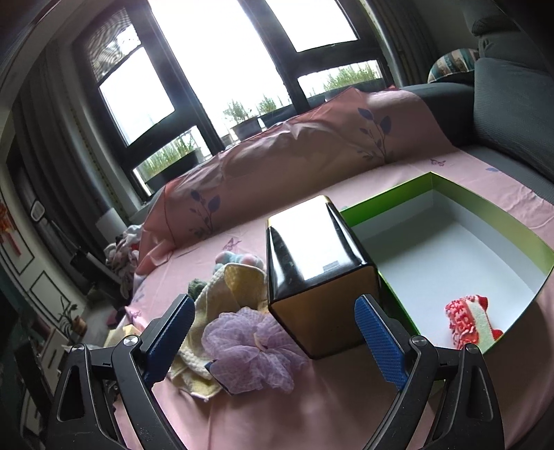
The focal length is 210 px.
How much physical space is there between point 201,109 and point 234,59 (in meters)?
0.385

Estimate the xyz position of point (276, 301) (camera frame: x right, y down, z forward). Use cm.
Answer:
(0.1, 5.0, 16.1)

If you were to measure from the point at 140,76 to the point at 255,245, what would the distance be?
1.404 meters

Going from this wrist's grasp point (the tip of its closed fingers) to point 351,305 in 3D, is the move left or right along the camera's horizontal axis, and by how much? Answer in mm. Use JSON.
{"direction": "right", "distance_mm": 65}

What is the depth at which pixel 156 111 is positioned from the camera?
1047 millimetres

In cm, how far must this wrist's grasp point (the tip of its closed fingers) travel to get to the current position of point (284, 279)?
4.6

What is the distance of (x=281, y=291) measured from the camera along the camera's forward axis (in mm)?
166

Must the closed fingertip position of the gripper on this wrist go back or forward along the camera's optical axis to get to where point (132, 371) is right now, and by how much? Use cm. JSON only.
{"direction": "back", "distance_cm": 8.0}

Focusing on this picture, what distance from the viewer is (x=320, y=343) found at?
199 millimetres

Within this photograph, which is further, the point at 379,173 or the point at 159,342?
the point at 379,173

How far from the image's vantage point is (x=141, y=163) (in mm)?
1229

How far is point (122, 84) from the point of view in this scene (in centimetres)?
87.4

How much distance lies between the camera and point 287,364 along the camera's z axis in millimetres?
191

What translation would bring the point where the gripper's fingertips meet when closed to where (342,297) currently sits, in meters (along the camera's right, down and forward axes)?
(0.053, 0.013, 0.034)

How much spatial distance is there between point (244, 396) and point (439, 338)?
0.775 feet

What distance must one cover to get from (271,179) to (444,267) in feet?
1.635

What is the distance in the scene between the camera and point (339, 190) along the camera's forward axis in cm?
51.9

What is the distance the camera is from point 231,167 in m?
0.625

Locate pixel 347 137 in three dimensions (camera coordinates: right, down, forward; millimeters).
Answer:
(210, -288, 550)

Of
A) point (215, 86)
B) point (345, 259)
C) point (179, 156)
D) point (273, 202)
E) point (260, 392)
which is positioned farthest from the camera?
point (179, 156)

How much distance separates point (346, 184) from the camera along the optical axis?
0.530 m

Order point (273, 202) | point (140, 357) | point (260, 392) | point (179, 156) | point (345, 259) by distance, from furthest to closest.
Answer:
point (179, 156) → point (273, 202) → point (260, 392) → point (345, 259) → point (140, 357)

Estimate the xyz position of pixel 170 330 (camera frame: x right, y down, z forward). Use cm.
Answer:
(-4.7, 4.2, 8.1)

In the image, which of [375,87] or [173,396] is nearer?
[173,396]

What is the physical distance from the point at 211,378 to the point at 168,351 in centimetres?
21.2

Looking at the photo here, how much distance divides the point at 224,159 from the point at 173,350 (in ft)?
2.129
